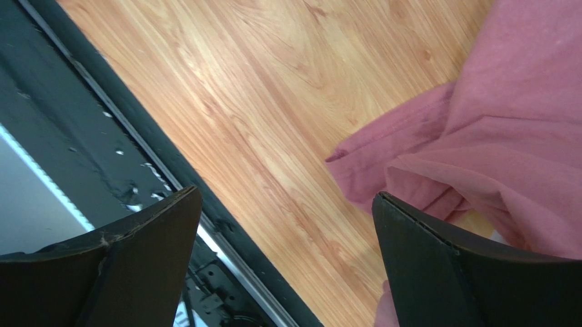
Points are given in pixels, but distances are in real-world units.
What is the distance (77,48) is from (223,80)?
170 millimetres

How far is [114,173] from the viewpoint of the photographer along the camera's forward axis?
34.2cm

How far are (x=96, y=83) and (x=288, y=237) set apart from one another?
0.279 m

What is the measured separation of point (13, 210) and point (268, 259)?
33.3 centimetres

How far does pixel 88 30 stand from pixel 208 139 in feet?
0.560

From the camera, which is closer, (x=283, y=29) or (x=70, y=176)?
(x=283, y=29)

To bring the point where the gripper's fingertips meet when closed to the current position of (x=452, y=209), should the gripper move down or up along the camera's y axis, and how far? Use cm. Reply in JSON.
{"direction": "down", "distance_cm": 2.5}

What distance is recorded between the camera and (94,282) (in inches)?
2.72

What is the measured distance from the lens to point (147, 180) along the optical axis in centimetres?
34.1

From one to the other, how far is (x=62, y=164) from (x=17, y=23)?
0.157 metres

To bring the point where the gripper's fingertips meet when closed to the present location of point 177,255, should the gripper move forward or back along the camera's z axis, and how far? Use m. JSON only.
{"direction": "back", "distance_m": 0.031}

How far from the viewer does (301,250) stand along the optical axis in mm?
339

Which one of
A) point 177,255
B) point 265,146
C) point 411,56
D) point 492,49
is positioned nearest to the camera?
point 177,255

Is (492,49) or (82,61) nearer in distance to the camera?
(492,49)

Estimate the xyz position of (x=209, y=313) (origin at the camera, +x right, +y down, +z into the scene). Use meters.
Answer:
(-0.098, 0.192, 0.370)

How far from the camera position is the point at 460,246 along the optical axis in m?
0.075

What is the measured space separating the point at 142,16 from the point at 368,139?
26.3cm

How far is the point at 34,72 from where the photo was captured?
32.4cm

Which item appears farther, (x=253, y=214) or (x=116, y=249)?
(x=253, y=214)

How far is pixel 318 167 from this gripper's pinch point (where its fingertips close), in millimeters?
167

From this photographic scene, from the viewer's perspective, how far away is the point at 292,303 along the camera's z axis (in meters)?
0.363

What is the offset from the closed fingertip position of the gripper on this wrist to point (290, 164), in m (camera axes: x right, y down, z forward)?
(0.004, -0.015, 0.166)

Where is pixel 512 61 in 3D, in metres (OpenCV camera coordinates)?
(0.178, -0.080, 0.230)

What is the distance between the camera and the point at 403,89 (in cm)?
28.2

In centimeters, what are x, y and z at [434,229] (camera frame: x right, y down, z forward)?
(4.6, 2.1, 9.1)

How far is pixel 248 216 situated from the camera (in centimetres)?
33.7

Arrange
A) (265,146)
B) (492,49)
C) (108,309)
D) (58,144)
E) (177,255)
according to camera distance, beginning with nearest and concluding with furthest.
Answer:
(108,309) < (177,255) < (492,49) < (265,146) < (58,144)
